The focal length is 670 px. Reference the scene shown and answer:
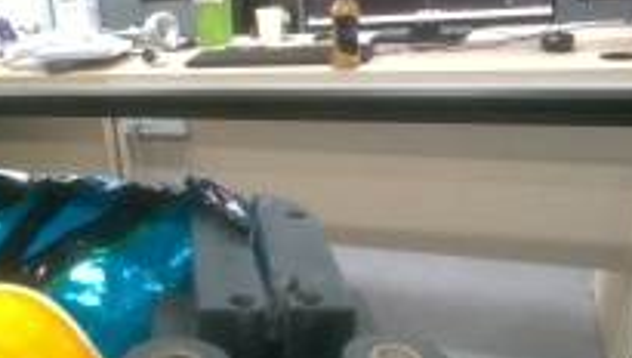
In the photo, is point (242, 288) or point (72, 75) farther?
point (72, 75)

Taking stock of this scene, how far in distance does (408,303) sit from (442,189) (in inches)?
23.36

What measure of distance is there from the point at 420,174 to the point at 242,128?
0.406m

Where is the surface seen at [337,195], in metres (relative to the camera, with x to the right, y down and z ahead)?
(0.042, 0.040, 1.569)

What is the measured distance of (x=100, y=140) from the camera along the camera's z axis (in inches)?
63.28

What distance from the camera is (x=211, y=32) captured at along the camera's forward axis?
1.795 metres

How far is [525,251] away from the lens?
1524mm

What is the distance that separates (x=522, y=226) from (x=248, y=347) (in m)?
1.489

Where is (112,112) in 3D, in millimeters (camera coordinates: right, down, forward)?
(-334, -110, 1070)

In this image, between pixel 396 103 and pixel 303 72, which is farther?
pixel 303 72

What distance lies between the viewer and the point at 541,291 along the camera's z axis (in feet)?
6.800

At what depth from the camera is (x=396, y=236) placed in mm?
1575

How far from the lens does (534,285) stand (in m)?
2.099

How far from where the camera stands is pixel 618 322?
5.386 ft

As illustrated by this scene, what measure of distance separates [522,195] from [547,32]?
39.8 cm

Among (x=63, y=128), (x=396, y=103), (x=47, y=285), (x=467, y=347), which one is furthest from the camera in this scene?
(x=467, y=347)

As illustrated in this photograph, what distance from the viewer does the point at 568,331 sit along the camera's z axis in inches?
73.98

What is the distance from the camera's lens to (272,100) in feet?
3.310

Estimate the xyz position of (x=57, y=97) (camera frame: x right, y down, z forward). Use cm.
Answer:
(-43.6, -14.0, 108.2)

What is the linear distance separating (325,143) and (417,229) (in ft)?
0.923

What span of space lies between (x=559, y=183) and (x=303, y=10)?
29.79 inches

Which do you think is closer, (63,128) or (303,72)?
(303,72)

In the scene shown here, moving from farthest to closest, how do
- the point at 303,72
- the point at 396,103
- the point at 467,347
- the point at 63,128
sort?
1. the point at 467,347
2. the point at 63,128
3. the point at 303,72
4. the point at 396,103
